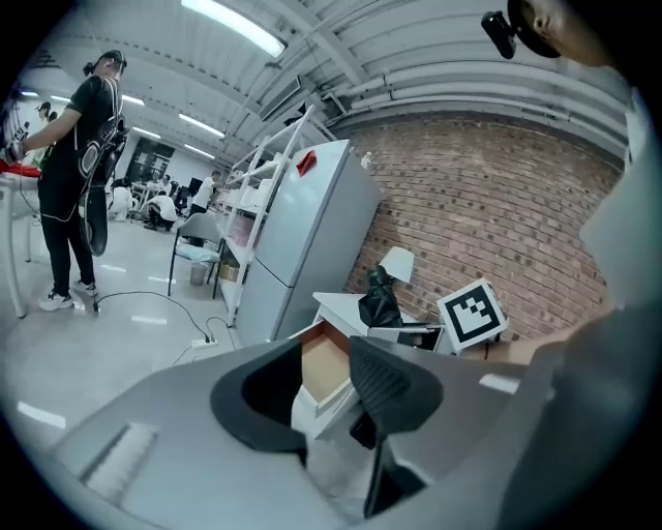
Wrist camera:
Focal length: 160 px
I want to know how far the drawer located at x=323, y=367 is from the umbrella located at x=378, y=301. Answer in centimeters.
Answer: 51.8 cm.
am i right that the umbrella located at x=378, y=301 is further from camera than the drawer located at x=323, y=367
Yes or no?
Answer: No.
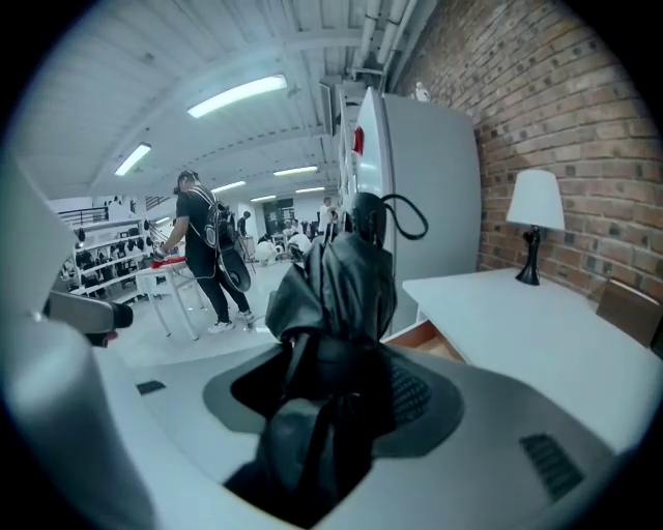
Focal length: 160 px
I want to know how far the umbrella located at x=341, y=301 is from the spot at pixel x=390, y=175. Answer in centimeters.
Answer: 63.3 cm.
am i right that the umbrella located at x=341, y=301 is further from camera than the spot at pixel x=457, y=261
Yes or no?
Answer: No.
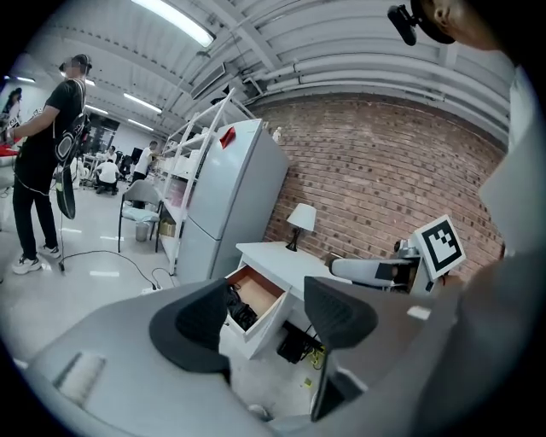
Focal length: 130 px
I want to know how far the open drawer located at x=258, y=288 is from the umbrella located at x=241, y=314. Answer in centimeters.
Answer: 24.4 cm.
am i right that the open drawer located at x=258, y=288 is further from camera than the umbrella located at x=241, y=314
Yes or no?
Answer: Yes.
